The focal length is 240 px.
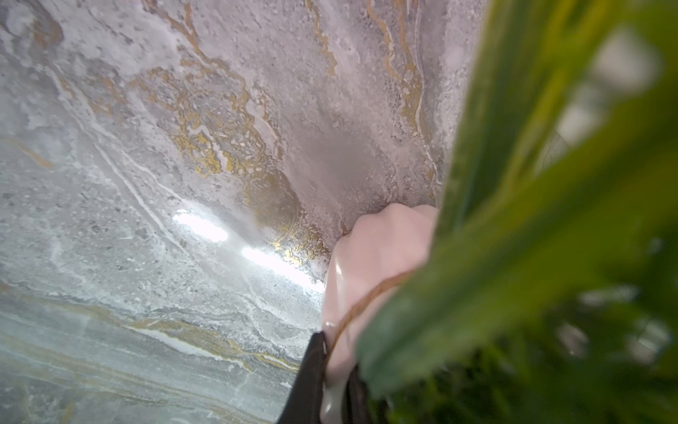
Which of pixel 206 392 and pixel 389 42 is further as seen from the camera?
pixel 206 392

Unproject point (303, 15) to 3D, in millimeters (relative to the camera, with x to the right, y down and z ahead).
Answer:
(-16, -85, 111)

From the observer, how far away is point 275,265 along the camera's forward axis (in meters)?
0.143

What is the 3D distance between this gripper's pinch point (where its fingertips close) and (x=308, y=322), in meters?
0.070

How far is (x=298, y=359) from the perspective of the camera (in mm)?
165

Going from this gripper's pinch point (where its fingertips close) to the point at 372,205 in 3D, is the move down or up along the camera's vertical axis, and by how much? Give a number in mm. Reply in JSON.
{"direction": "up", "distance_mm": 52}

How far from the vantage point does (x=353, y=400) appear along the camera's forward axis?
0.064 metres

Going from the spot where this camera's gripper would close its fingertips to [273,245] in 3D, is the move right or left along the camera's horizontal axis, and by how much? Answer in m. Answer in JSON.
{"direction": "left", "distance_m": 0.037}

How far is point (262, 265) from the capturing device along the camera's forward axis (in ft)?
0.462

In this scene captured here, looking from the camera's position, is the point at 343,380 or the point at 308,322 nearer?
the point at 343,380

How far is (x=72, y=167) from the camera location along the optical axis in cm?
10.8

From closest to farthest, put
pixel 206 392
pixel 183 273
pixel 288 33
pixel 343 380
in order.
pixel 343 380 < pixel 288 33 < pixel 183 273 < pixel 206 392

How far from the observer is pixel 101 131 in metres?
0.107

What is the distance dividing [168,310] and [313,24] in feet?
0.535

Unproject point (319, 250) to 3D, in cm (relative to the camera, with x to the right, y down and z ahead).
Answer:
(-1.1, 2.4, 14.6)

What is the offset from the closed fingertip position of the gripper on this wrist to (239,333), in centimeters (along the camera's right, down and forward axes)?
(-6.1, 2.3, 5.5)

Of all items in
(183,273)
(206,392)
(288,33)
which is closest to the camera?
(288,33)

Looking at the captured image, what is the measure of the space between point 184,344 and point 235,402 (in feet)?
0.189

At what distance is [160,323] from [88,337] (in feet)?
0.118

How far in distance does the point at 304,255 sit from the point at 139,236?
8.6 centimetres

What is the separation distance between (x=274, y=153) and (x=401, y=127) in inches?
2.85

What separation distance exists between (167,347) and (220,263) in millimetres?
61

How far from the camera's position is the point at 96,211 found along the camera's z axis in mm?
115

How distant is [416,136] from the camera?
5.48 inches

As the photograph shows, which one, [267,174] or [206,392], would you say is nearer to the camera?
[267,174]

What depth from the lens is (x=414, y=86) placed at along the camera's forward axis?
131 millimetres

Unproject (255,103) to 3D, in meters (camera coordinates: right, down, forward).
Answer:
(-0.040, -0.048, 0.117)
